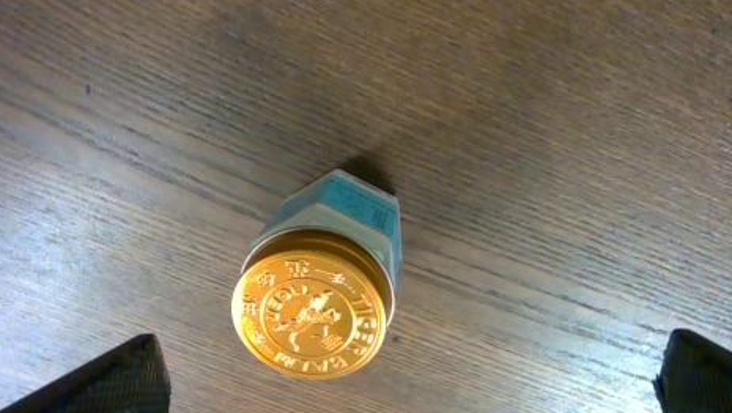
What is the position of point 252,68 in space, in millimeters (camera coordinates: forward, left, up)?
(160, 35, 43)

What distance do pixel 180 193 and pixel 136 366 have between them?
3.81 inches

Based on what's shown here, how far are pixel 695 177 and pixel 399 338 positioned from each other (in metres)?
0.12

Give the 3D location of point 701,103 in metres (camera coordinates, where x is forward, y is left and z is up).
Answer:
(0.143, -0.102, 0.031)

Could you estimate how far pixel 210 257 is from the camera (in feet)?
0.62

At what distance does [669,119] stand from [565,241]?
5.1 centimetres

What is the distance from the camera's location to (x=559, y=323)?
17.9 centimetres

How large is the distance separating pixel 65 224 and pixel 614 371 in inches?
8.08

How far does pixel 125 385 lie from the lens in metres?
0.09

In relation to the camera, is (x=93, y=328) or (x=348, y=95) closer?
(x=348, y=95)

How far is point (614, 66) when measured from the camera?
144mm

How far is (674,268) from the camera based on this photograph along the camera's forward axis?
16.5 cm

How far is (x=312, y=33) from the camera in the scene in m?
0.15

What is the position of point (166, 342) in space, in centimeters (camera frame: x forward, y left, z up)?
(20.6, 7.6, -5.2)

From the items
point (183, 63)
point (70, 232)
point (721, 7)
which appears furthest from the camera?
point (70, 232)

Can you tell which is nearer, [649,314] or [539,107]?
[539,107]

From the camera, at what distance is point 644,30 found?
0.455ft

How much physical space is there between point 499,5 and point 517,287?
0.309ft

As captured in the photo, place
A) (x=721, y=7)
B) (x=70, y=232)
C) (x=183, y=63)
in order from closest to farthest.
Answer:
(x=721, y=7) < (x=183, y=63) < (x=70, y=232)

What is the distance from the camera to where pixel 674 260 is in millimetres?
164

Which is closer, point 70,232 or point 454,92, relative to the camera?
point 454,92

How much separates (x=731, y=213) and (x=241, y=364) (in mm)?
183

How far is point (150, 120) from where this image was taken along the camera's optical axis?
6.74 inches
